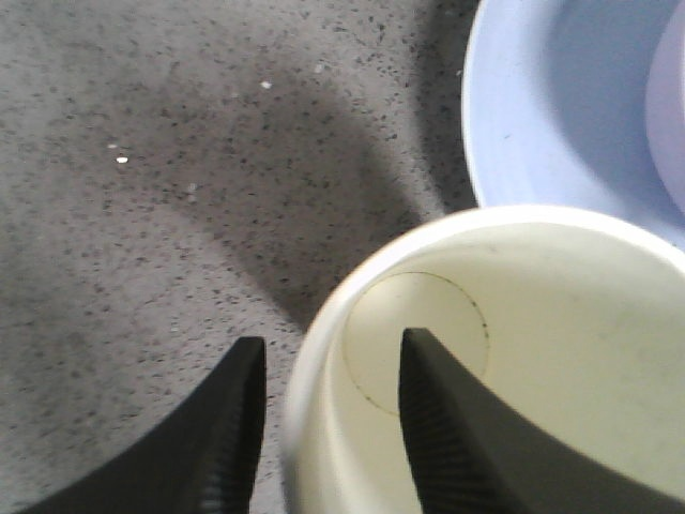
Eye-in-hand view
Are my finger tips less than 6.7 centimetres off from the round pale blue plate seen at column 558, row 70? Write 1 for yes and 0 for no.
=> 0
